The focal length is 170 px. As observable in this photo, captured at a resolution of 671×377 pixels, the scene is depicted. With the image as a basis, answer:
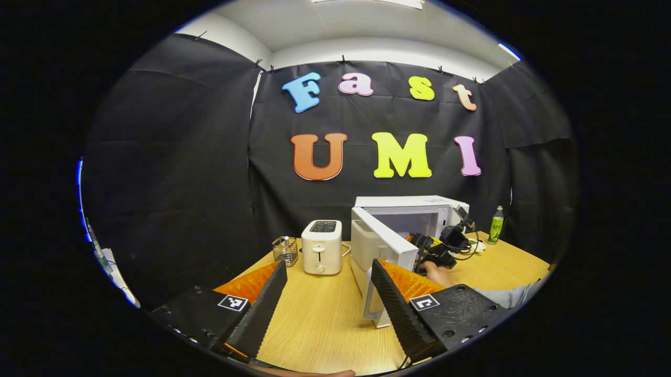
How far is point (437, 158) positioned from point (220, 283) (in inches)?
57.59

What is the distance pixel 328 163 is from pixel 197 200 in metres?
0.720

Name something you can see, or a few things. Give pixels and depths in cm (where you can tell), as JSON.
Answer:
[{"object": "wire basket", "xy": [285, 250]}, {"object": "wooden table", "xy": [325, 314], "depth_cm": 29.9}, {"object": "green bottle", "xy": [496, 225]}]

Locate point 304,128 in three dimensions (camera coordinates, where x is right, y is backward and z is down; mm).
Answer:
(-167, -932, -423)

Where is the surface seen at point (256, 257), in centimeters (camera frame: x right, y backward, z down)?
(-45.3, -85.2, 45.1)

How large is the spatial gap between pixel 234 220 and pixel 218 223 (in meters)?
0.097

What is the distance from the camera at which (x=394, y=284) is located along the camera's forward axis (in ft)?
0.311

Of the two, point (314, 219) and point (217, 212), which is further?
point (314, 219)

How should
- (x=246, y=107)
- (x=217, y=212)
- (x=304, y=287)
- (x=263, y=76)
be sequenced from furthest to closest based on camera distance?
(x=263, y=76) → (x=246, y=107) → (x=217, y=212) → (x=304, y=287)

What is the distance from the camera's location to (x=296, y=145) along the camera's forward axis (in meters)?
0.926

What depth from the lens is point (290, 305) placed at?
1.068 feet

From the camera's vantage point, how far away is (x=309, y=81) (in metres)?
0.923

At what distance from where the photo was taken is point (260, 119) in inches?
35.22

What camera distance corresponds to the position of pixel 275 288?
0.334 feet

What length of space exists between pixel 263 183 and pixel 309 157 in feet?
1.022

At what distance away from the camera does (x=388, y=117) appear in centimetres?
88.9

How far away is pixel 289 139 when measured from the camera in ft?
3.045
